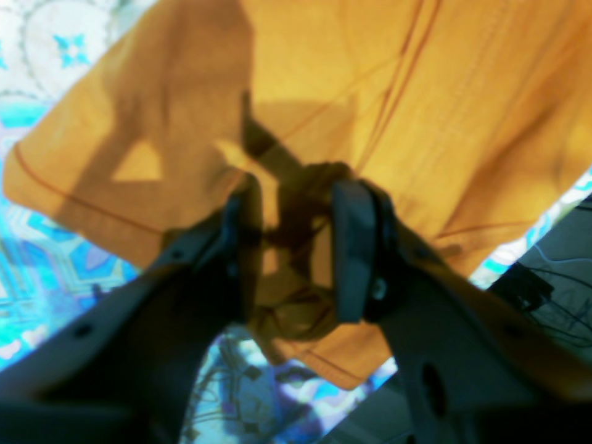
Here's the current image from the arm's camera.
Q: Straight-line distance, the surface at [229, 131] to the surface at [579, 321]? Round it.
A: Approx. 55 in.
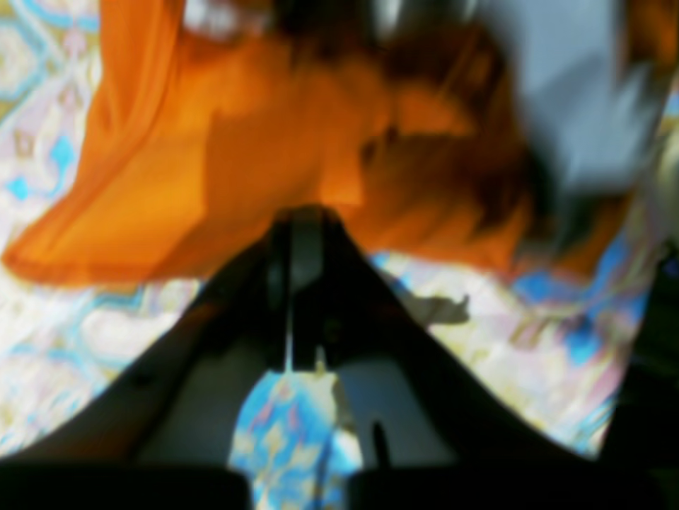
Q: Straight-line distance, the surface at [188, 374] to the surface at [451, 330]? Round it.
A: Approx. 6 in.
